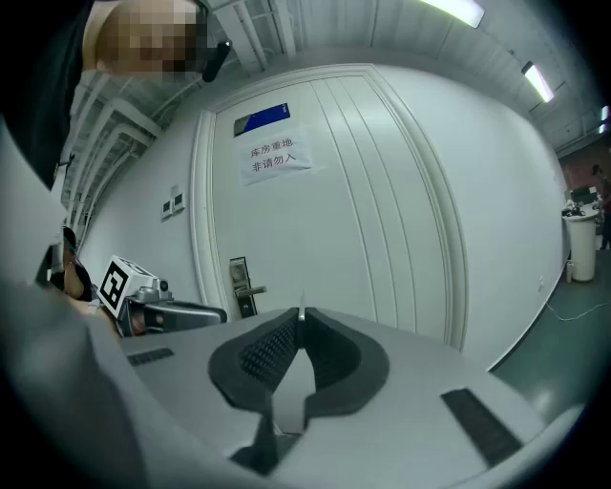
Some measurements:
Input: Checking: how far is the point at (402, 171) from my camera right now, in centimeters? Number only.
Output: 46
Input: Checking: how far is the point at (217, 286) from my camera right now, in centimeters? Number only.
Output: 55
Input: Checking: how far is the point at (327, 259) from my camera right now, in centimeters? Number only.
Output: 50
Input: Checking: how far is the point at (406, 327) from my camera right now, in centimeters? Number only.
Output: 44
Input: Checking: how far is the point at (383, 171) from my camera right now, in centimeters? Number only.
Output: 48
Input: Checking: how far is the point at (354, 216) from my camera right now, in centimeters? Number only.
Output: 49
